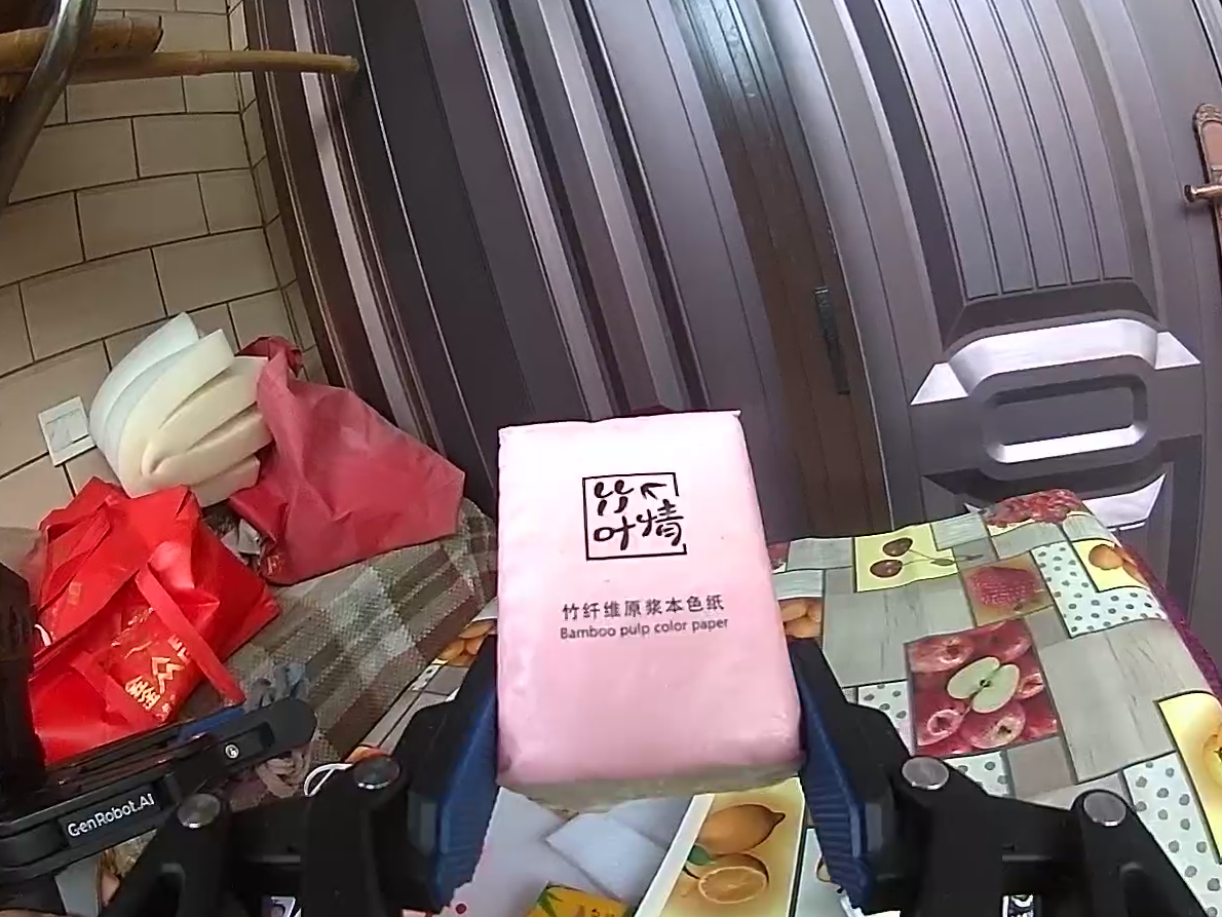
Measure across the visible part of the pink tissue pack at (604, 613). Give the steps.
Actual size: about 4.6 cm
Edges: (497, 622), (776, 599)
Apparent size = sqrt((776 - 497)^2 + (622 - 599)^2) = 280 px
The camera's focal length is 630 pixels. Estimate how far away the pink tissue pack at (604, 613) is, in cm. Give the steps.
Distance from the camera = focal length * actual size / apparent size = 630 * 4.6 / 280 = 10.3 cm
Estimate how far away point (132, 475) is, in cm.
59.1
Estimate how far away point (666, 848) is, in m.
0.417
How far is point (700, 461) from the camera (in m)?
0.115
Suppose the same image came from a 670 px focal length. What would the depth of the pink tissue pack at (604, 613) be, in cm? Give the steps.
Distance from the camera = focal length * actual size / apparent size = 670 * 4.6 / 280 = 11.0 cm
